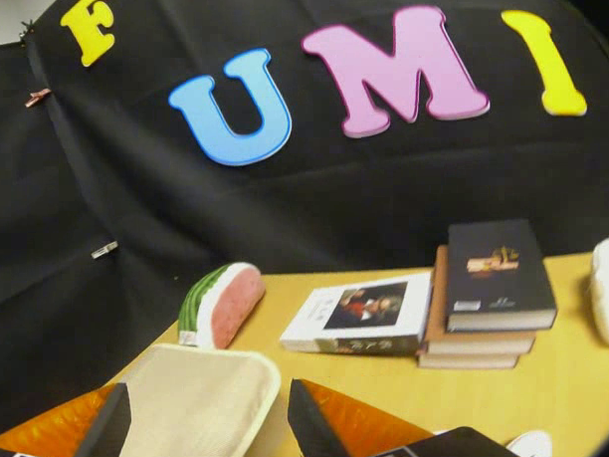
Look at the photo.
Query: Let me know the depth of the spot at <100, 259>.
Result: It's about 1005 millimeters away.
Query: how far away is the spot at <226, 188> from the spot at <355, 148>
Result: roughly 384 millimeters
Query: If I'm looking through this camera, how far away is the spot at <184, 126>?
Result: About 832 millimeters from the camera.
Query: Am I right that the spot at <226, 188> is closer to the camera than the spot at <134, 329>, or not? (Y/N)
Result: Y
Query: From where the camera stands, is the spot at <356, 293> or the spot at <355, 148> closer?
Result: The spot at <356, 293> is nearer the lens.
